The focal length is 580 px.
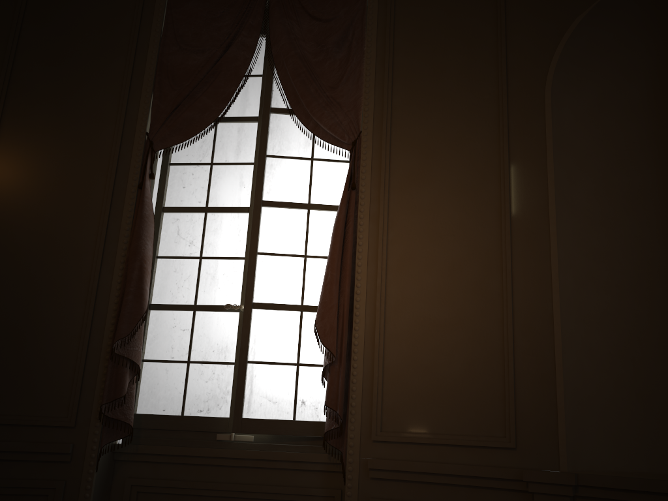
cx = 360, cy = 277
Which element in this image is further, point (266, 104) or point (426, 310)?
point (266, 104)

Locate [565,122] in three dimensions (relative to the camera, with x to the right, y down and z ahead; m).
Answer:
(1.04, -0.78, 2.93)

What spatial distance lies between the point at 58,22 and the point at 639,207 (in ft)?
11.5

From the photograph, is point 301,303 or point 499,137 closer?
point 499,137

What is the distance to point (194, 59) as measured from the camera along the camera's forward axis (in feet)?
11.7

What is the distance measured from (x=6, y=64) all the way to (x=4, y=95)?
7.8 inches

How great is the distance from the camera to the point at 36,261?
319 cm

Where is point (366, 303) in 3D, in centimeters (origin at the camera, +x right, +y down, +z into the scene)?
(3, 14, 305)

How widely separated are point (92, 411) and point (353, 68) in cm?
242

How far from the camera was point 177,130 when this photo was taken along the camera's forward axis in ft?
11.4

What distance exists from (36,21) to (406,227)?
2582 mm

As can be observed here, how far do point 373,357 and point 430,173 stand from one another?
1.02 m

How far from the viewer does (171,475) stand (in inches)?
126

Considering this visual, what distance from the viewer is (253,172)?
3604 mm

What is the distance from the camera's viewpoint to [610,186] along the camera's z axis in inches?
115

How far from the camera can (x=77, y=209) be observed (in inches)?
130

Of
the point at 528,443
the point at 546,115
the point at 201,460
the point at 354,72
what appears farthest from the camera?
the point at 354,72

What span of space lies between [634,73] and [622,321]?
1.31 metres

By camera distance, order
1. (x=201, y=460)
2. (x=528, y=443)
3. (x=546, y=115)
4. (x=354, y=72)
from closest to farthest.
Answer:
(x=528, y=443), (x=546, y=115), (x=201, y=460), (x=354, y=72)

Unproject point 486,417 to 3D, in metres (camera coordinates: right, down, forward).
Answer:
(0.58, 0.64, 2.66)

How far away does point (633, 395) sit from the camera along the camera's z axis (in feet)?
8.74

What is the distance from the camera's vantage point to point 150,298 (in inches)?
136

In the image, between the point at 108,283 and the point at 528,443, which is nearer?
the point at 528,443
